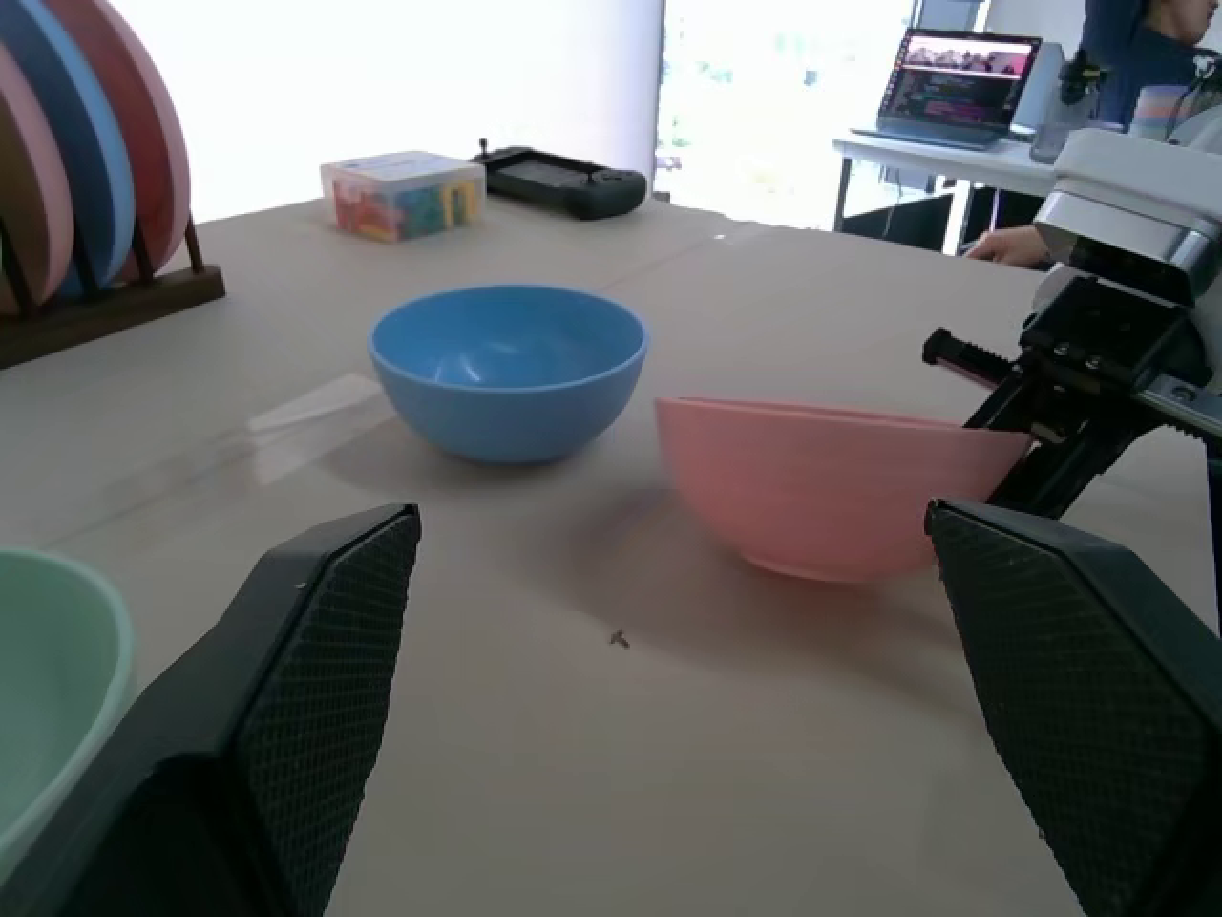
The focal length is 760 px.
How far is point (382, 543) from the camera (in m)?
0.087
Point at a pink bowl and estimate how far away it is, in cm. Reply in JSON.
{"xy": [816, 491], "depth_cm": 23.2}
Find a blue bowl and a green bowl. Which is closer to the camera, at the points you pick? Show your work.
Blue bowl: pixel (503, 373), depth: about 39.5 cm
Green bowl: pixel (65, 629), depth: about 19.7 cm
Compare the depths: 19.7 < 39.5
Closer to the camera: green bowl
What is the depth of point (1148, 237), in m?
0.213
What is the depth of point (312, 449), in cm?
36.2
